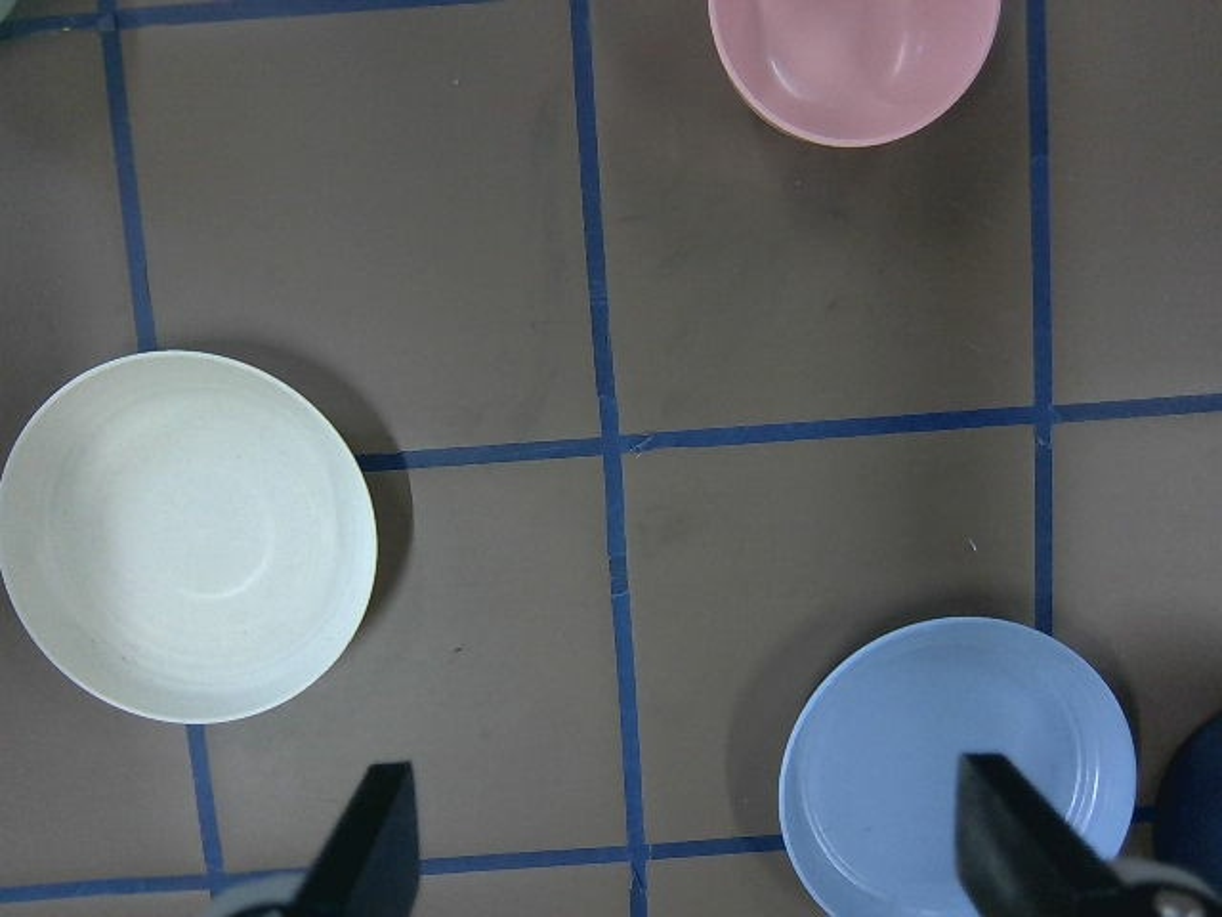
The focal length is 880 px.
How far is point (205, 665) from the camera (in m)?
0.492
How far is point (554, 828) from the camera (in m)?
0.514
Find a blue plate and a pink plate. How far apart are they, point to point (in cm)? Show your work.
Blue plate: at (944, 688), depth ≈ 50.2 cm
Pink plate: at (837, 71), depth ≈ 45.9 cm
Difference across the image ≈ 34.0 cm
Depth difference = 50.2 - 45.9 = 4.3 cm
Straight-line distance = sqrt(difference across the image^2 + depth difference^2) = sqrt(34.0^2 + 4.3^2) = 34.3 cm
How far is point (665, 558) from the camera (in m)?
0.496
